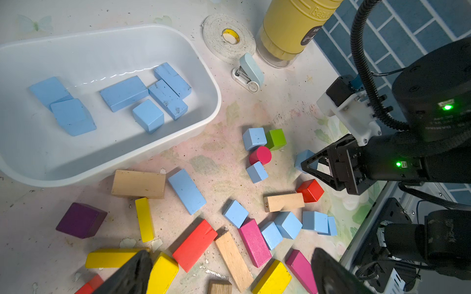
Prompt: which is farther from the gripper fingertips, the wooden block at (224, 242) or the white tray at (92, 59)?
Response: the white tray

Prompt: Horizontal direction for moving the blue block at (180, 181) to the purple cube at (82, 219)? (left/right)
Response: left

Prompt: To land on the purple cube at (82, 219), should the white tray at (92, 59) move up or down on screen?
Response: down

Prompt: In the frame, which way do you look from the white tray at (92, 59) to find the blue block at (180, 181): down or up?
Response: down

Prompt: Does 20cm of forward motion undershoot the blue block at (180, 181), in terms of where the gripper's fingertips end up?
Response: no

